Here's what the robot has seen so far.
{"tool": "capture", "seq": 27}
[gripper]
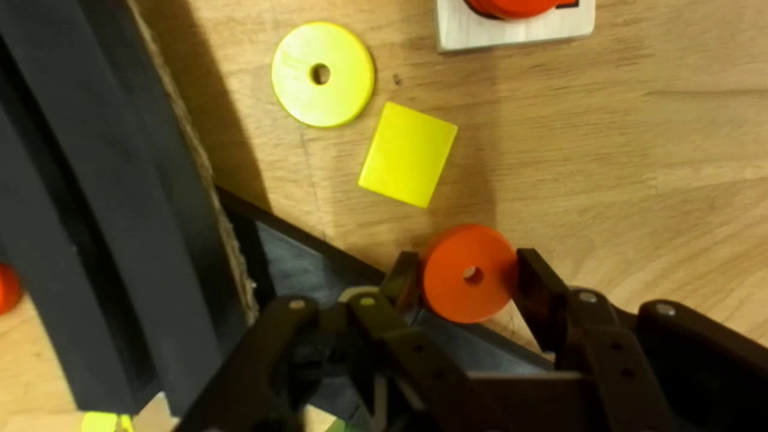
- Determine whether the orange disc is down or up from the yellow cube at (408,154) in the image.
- down
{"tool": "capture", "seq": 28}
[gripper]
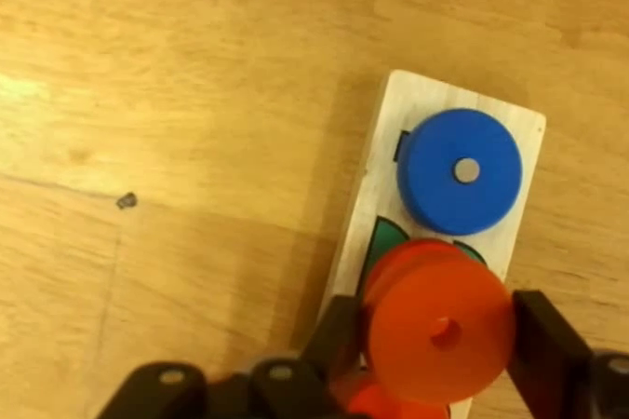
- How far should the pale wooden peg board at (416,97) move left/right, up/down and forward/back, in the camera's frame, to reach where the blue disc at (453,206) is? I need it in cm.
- right: 1.0 centimeters, down: 3.4 centimeters, back: 0.7 centimeters
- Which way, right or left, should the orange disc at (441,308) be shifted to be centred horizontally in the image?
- left
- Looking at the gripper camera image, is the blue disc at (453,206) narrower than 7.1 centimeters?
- yes
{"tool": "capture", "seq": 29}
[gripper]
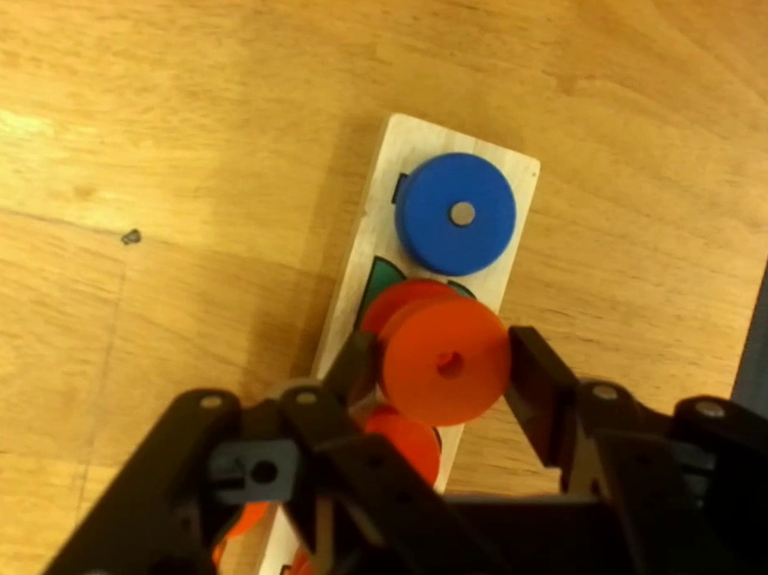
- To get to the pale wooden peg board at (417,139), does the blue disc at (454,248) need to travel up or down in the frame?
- up
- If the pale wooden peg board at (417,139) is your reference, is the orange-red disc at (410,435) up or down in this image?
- down
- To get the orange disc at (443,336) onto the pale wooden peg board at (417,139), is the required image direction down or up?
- up
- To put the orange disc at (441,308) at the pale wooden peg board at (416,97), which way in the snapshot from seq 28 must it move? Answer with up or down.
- up
